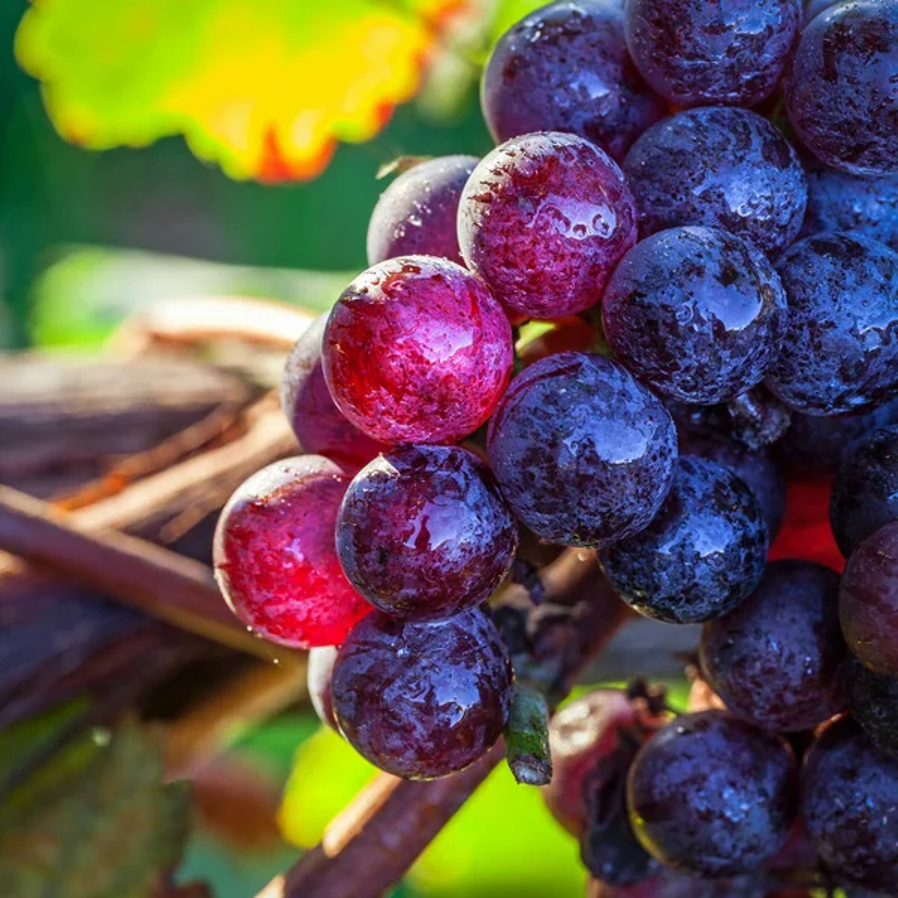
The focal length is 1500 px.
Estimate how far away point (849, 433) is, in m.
0.147
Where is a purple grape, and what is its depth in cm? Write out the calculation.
Location: (581, 449)
Edges: (533, 364), (630, 535)
Apparent size = √((630 − 533)² + (535 − 364)²) = 197 px
Real size ≈ 1.7 cm
Distance from the camera = focal length × real size ÷ apparent size = 1500 × 1.7 ÷ 197 = 12.9 cm
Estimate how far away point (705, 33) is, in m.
0.137
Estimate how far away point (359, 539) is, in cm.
12.8
